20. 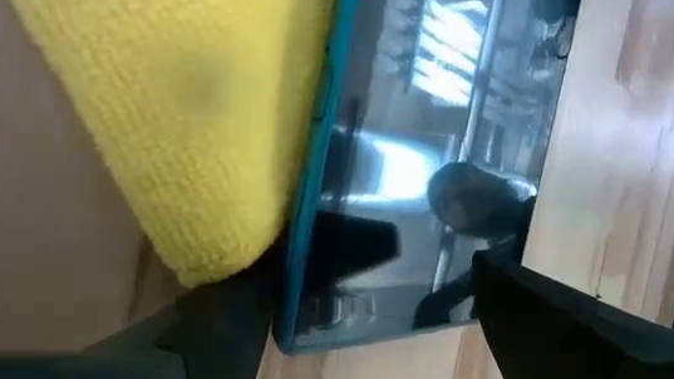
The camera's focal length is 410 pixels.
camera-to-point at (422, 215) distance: 4.5 inches.
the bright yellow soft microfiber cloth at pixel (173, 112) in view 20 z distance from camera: 3.2 inches.
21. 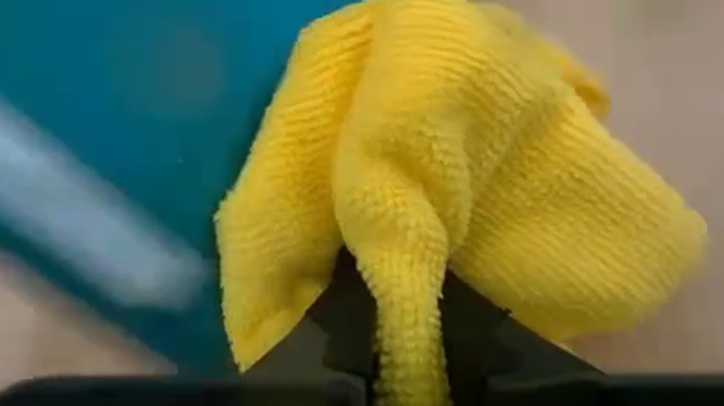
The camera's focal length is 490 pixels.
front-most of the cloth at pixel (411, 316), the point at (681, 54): The cloth at pixel (411, 316).
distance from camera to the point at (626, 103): 6.3 inches.
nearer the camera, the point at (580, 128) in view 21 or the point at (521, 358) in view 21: The point at (521, 358) in view 21.
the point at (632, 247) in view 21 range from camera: 4.2 inches.
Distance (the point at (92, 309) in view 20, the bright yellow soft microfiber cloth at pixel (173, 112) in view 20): 1.7 inches.
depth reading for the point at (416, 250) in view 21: 3.5 inches.
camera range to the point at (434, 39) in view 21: 3.8 inches.
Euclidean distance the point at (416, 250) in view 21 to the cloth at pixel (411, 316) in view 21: 0.5 inches.
